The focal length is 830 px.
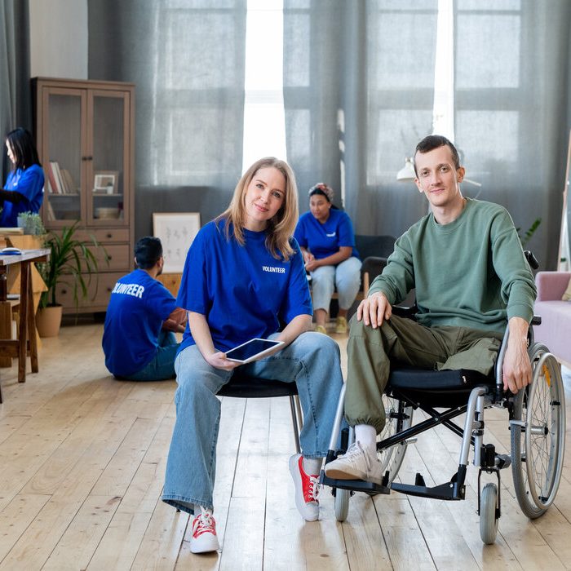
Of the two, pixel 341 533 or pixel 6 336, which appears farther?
pixel 6 336

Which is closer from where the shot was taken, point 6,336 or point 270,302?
point 270,302

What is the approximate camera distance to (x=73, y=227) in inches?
221

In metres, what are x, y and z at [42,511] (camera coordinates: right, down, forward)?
(-0.67, 0.63, 2.31)

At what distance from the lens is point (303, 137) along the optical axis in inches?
257

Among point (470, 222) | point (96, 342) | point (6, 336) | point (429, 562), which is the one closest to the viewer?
point (429, 562)

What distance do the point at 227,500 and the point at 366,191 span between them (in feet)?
14.5

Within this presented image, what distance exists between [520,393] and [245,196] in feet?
3.12

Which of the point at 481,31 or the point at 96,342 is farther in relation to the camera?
the point at 481,31

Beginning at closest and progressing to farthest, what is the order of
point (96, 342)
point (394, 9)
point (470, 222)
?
point (470, 222), point (96, 342), point (394, 9)

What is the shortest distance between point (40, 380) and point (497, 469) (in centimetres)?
267

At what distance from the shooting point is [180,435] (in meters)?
2.08

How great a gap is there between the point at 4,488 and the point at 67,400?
121 cm

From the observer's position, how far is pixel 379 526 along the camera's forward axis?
2.26 metres

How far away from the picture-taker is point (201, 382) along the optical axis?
2.15m

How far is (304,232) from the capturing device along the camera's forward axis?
238 inches

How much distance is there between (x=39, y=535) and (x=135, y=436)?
1.00 metres

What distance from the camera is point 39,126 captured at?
19.1ft

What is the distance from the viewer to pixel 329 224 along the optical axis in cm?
601

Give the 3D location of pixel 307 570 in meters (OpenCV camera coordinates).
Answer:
(0.05, 0.67, 1.96)

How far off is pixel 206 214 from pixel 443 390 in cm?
468

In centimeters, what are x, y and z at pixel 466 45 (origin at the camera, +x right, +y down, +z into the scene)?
(143, -190, 660)

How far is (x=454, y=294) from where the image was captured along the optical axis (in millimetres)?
2381
